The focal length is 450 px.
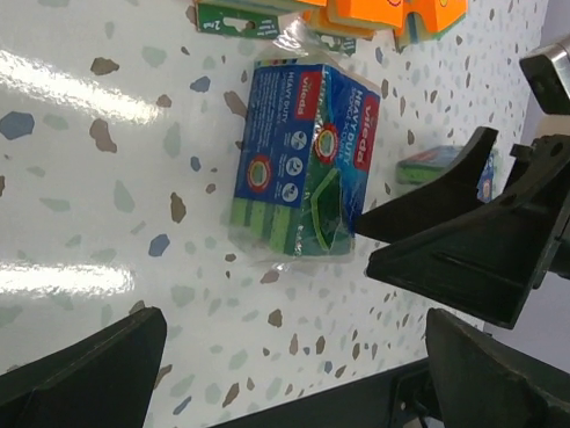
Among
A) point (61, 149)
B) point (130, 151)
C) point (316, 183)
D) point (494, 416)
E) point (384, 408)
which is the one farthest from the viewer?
point (384, 408)

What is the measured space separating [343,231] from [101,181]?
15.7 cm

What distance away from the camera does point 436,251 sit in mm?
230

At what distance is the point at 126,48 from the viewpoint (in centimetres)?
25.3

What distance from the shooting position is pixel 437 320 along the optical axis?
0.418 feet

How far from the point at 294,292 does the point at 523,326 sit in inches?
24.29

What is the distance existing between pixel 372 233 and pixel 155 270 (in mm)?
152

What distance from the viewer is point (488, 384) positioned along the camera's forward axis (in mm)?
89

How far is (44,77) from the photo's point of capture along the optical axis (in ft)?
0.742

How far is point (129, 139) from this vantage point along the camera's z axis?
261 millimetres

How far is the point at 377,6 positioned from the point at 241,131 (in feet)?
0.451

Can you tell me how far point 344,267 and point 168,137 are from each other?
22.7 cm

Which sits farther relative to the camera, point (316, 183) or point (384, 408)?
point (384, 408)

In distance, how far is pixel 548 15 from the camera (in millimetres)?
835

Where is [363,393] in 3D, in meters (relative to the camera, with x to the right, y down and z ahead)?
(0.089, 0.204, 0.498)

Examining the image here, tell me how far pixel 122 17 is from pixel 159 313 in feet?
0.582

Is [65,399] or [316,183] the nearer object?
[65,399]

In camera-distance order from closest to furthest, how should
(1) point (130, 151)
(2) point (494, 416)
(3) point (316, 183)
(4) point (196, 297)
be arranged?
(2) point (494, 416) → (1) point (130, 151) → (3) point (316, 183) → (4) point (196, 297)

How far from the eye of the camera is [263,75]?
1.022 feet

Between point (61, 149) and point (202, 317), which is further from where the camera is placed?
point (202, 317)

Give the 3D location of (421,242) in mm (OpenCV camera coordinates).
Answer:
(71, 15, 231)

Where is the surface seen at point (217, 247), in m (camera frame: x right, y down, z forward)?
(-0.047, 0.024, 0.318)

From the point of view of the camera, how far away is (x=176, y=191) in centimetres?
28.8
